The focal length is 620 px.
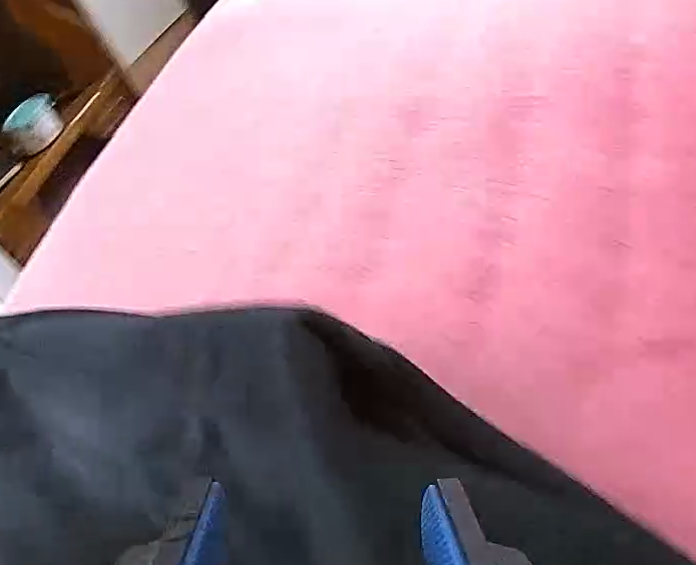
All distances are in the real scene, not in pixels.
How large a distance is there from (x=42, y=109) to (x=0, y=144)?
0.182m

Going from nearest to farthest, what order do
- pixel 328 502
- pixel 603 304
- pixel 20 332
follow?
pixel 328 502 → pixel 603 304 → pixel 20 332

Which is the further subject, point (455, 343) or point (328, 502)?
point (455, 343)

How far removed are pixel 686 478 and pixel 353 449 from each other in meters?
0.104

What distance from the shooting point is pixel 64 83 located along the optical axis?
1.352 meters

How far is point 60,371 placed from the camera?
0.243 meters

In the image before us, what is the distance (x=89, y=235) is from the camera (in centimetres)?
34.0

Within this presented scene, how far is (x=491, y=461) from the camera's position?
168 millimetres

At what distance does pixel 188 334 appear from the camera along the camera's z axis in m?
0.221

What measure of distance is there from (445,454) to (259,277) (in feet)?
0.407

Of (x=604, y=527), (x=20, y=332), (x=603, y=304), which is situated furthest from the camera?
(x=20, y=332)

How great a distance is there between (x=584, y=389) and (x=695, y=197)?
0.326 feet

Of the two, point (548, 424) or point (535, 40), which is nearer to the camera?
point (548, 424)

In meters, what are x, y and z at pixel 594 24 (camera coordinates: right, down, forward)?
(0.139, -0.148, 0.309)

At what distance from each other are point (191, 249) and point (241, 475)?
14.0cm

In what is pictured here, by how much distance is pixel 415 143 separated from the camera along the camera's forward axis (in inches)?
11.44

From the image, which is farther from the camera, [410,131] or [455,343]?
[410,131]

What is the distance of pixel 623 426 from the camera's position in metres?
0.178

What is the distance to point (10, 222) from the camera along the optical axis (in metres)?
1.166

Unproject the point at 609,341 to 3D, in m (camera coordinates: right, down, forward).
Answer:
(0.090, 0.019, 0.199)

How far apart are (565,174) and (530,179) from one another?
1.6 cm

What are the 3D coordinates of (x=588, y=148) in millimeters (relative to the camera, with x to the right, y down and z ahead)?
(106, -60, 255)

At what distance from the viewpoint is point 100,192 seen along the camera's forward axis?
0.367 m
